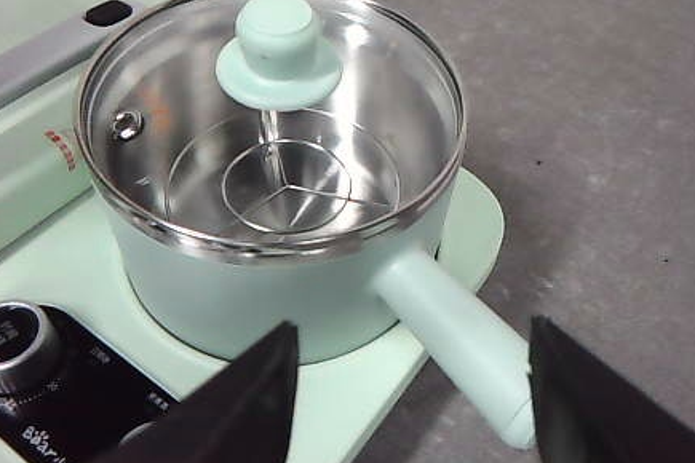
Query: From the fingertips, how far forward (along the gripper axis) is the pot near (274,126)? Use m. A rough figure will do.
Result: 0.22 m
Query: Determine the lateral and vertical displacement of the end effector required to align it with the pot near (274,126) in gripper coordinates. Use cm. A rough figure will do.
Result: 7 cm left, 3 cm down
